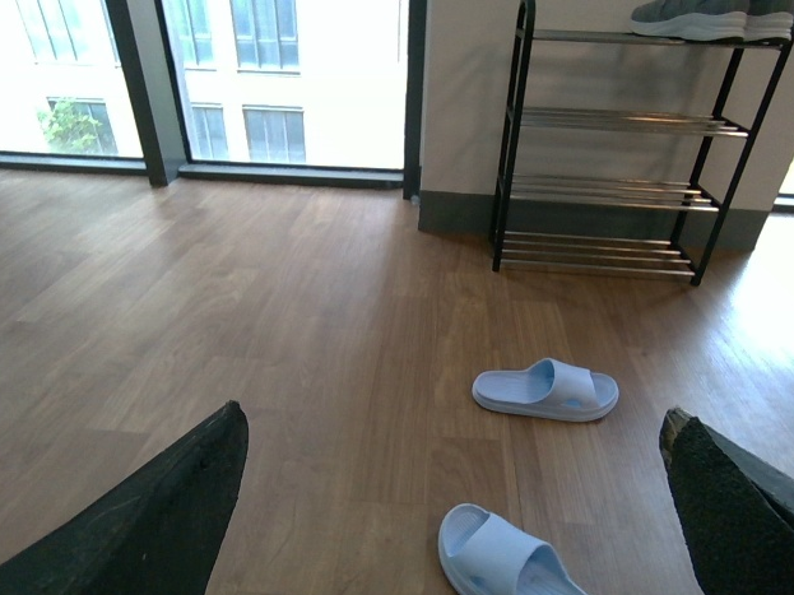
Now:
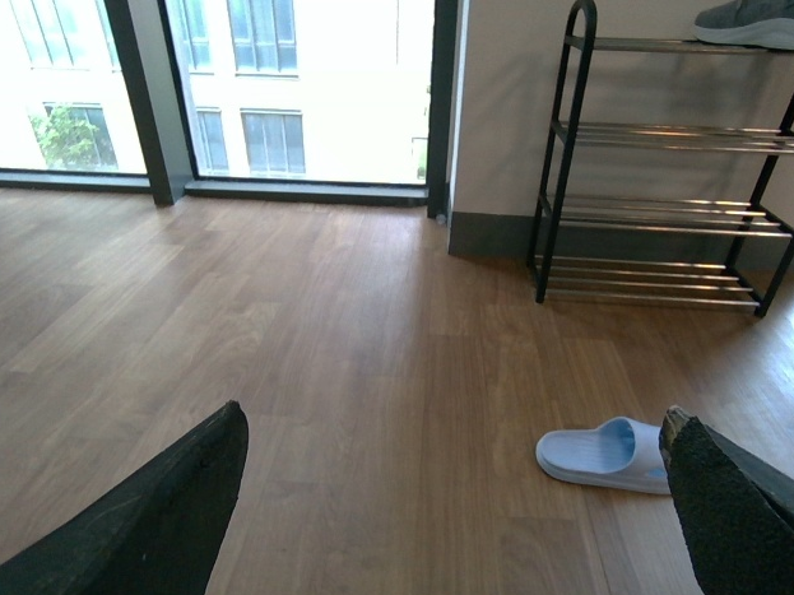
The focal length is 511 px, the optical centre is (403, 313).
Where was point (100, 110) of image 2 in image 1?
[102, 105]
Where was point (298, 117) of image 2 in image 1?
[300, 114]
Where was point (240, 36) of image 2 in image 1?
[242, 33]
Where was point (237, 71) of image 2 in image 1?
[239, 68]
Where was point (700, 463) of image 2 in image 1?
on the gripper
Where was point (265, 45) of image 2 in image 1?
[267, 42]
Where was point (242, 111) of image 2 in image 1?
[244, 107]
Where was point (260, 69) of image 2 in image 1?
[262, 66]
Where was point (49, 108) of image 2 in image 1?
[52, 103]
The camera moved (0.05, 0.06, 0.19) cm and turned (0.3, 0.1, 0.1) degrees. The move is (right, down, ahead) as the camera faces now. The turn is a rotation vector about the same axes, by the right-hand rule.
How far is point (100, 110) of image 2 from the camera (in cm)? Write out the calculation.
Match in image 1: (102, 105)
Lens distortion: small
With the camera's turn undone = (102, 105) rotated by (-0.3, -0.1, -0.1) degrees = (101, 108)
Shift in y = 108 - 110 = -2 px, too small to triangulate
Depth ~ 171.0 cm
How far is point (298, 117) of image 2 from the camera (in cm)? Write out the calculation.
Match in image 1: (300, 114)
Lens distortion: small
With the camera's turn undone = (300, 114) rotated by (-0.3, -0.1, -0.1) degrees = (299, 117)
Shift in x = 299 - 298 = 1 px, too small to triangulate
Depth ~ 166.2 cm
